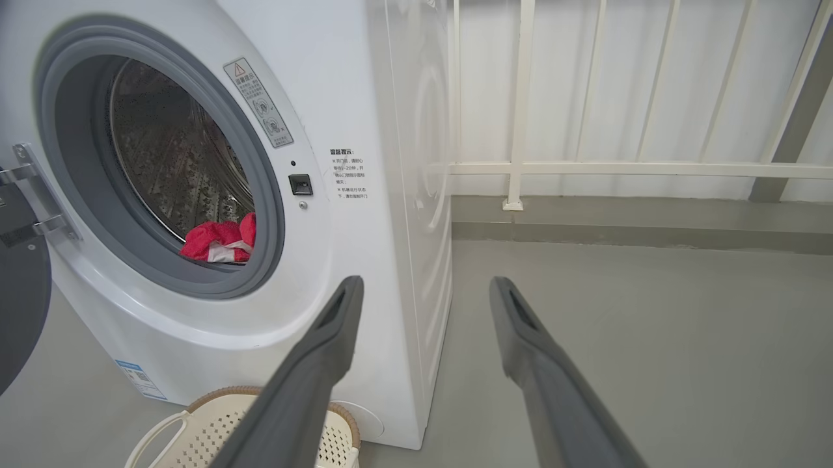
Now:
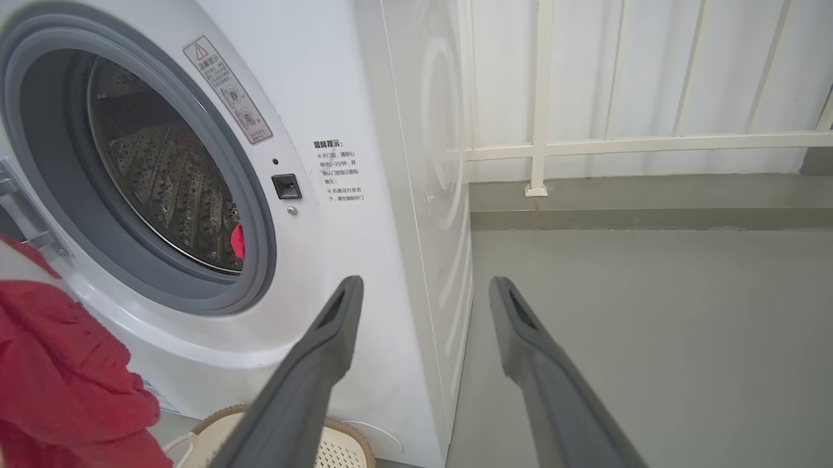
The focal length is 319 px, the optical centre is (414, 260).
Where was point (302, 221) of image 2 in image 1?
[311, 214]
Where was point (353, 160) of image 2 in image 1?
[361, 165]
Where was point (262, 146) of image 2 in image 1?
[283, 150]
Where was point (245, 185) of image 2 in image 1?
[263, 181]
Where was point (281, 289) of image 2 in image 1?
[284, 275]
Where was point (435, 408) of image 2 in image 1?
[414, 388]
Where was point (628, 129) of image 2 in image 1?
[597, 154]
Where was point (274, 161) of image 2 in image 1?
[292, 163]
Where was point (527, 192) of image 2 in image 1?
[504, 206]
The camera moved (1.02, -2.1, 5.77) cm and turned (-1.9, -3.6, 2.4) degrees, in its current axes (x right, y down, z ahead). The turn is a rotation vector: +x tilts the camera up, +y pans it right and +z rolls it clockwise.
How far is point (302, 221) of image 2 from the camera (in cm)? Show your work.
In image 1: (311, 214)
Lens distortion: small
Without the rotation = (311, 214) rotated by (1.9, 3.6, -2.4) degrees = (330, 208)
Disparity in x = 330 - 302 = 28 px
Pixels from centre = 330 - 414 = -84 px
Depth = (focal length · move right - pixels from centre · move ahead) / disparity = (319 · 1.02 - (-84) · 5.77) / 28 = (325.38 - (-484.68)) / 28 = 810.06 / 28 = 28.9 cm
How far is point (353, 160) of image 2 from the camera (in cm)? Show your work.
In image 1: (361, 165)
Lens distortion: small
Without the rotation = (361, 165) rotated by (1.9, 3.6, -2.4) degrees = (377, 156)
Disparity in x = 377 - 353 = 24 px
Pixels from centre = 377 - 414 = -37 px
Depth = (focal length · move right - pixels from centre · move ahead) / disparity = (319 · 1.02 - (-37) · 5.77) / 24 = (325.38 - (-213.49)) / 24 = 538.87 / 24 = 22.5 cm
